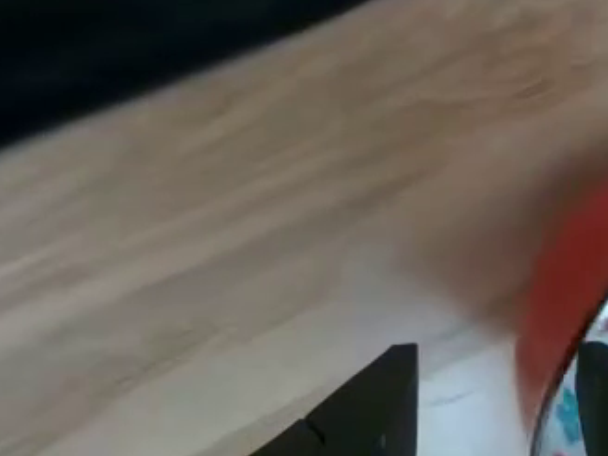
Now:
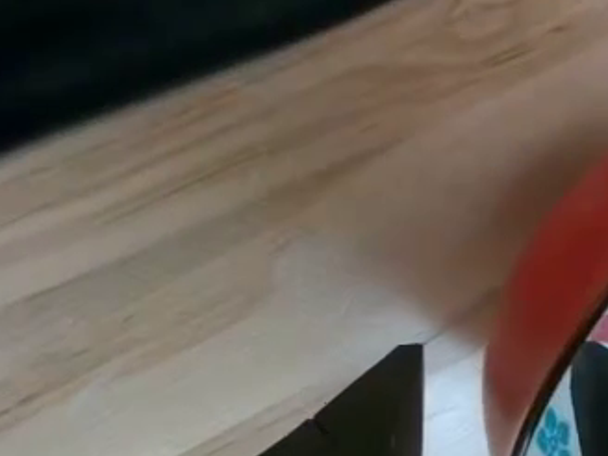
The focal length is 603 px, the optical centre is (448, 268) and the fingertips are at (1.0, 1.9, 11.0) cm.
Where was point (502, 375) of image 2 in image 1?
[528, 354]
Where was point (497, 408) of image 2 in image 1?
[525, 383]
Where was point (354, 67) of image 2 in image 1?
[408, 102]
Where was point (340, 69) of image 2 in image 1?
[398, 104]
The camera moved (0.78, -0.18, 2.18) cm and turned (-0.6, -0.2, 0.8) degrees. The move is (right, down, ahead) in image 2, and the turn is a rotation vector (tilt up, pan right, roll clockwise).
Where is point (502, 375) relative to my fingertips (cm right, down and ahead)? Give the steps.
Match in image 1: (528, 354)
Lens distortion: small
Corrected for the turn = (528, 354) rotated by (0.6, 0.2, -0.8) degrees = (531, 346)
Shift in x = 531 - 502 = 29 px
Pixels from centre = 531 - 448 = 83 px
Depth = (focal length × move right - pixels from centre × move ahead) / shift = (603 × 0.78 - 83 × 2.18) / 29 = (470.34 - 180.94) / 29 = 289.4 / 29 = 10.0 cm
Right of the camera = (x - centre x) × depth / focal length = (502 - 448) × 10.0 / 603 = 0.9 cm
Down from the camera = (y - centre y) × depth / focal length = (375 - 268) × 10.0 / 603 = 1.8 cm
From the fingertips = (right, down, depth) - fingertips = (0.9, 1.8, 10.0) - (1.0, 1.9, 11.0) = (-0.1, -0.1, -1.0) cm
Would the fingertips close on that exact spot? yes
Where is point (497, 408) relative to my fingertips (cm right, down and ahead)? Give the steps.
Match in image 1: (525, 383)
Lens distortion: small
Corrected for the turn = (525, 383) rotated by (0.6, 0.2, -0.8) degrees = (529, 375)
Shift in y = 375 - 408 = -33 px
Pixels from centre = 375 - 268 = 107 px
Depth = (focal length × move down - pixels from centre × move ahead) / shift = (603 × (-0.18) - 107 × 2.18) / (-33) = (-108.54 - 233.26) / (-33) = -341.8 / (-33) = 10.4 cm
Right of the camera = (x - centre x) × depth / focal length = (497 - 448) × 10.4 / 603 = 0.8 cm
Down from the camera = (y - centre y) × depth / focal length = (408 - 268) × 10.4 / 603 = 2.4 cm
From the fingertips = (right, down, depth) - fingertips = (0.8, 2.4, 10.4) - (1.0, 1.9, 11.0) = (-0.2, 0.5, -0.6) cm
Would the fingertips close on that exact spot? yes
